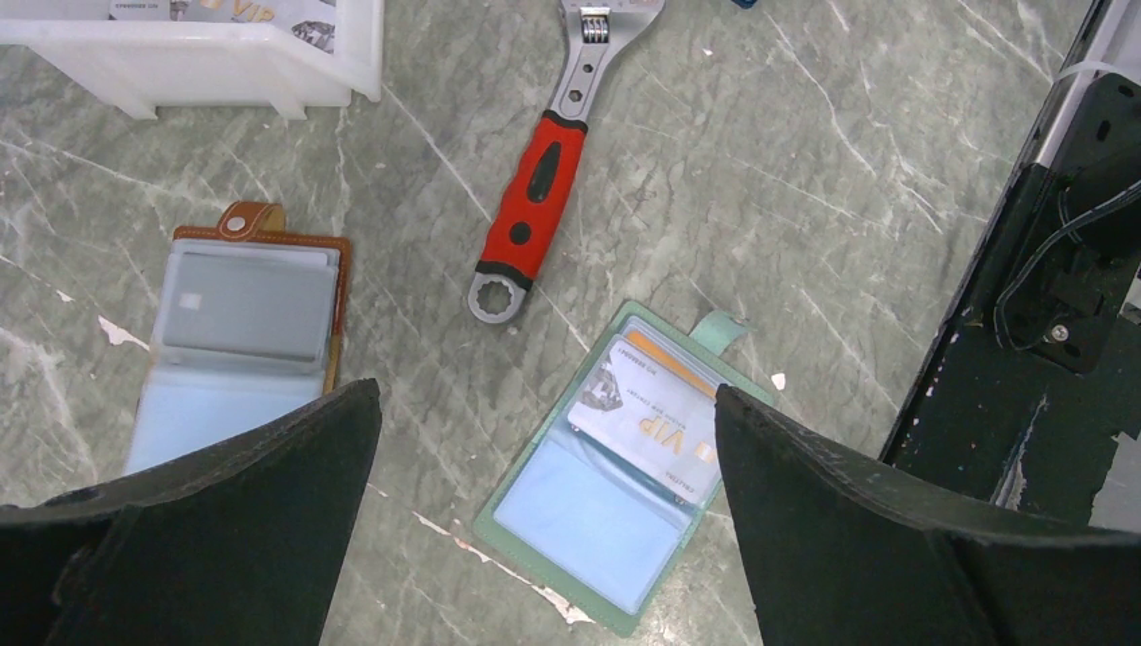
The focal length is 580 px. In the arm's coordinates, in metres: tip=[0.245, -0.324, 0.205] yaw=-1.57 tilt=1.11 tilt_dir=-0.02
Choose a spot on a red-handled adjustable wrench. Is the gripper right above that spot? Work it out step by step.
Red-handled adjustable wrench: at (540, 187)
Going straight down, the gripper lands at: (541, 430)
Gap right in the picture: about -0.004 m
Gap up in the picture: about 0.139 m
Picture right, in the arm's axes = (cos(yaw), sin(yaw)) = (cos(-1.57), sin(-1.57)) = (0.001, -1.000)
Picture up, in the arm's axes = (-sin(yaw), cos(yaw)) = (1.000, 0.001)
Move = gap right * picture right + gap up * picture up = -0.004 * (0.001, -1.000) + 0.139 * (1.000, 0.001) = (0.139, 0.004) m
New position = tip + move = (0.245, -0.324) + (0.139, 0.004) = (0.384, -0.320) m
Length of the move = sqrt(0.139^2 + 0.004^2) = 0.139 m
Lined up (within 0.02 m)? 0.139 >= 0.02, so no
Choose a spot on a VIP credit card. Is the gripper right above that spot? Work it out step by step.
VIP credit card: at (643, 403)
Going straight down, the gripper lands at: (541, 430)
Gap right in the picture: about 0.057 m
Gap up in the picture: about 0.015 m
Picture right, in the arm's axes = (cos(yaw), sin(yaw)) = (cos(-1.57), sin(-1.57)) = (0.001, -1.000)
Picture up, in the arm's axes = (-sin(yaw), cos(yaw)) = (1.000, 0.001)
Move = gap right * picture right + gap up * picture up = 0.057 * (0.001, -1.000) + 0.015 * (1.000, 0.001) = (0.015, -0.057) m
New position = tip + move = (0.245, -0.324) + (0.015, -0.057) = (0.260, -0.381) m
Length of the move = sqrt(0.015^2 + (-0.057)^2) = 0.059 m
Lined up (within 0.02 m)? 0.059 >= 0.02, so no
